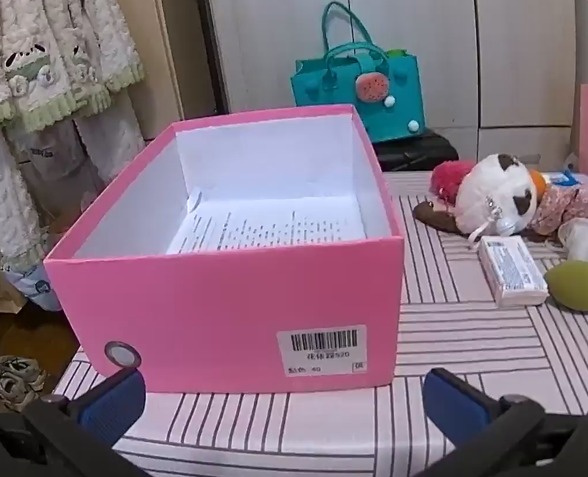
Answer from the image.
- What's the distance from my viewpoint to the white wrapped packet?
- 0.329 meters or so.
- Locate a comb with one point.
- This photo doesn't show any comb.
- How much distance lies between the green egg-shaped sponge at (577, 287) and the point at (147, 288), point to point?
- 0.310 meters
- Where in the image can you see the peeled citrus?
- I don't see the peeled citrus anywhere in the frame.
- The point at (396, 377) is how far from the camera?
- Approximately 0.273 meters.
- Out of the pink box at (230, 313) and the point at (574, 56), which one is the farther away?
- The point at (574, 56), by depth.
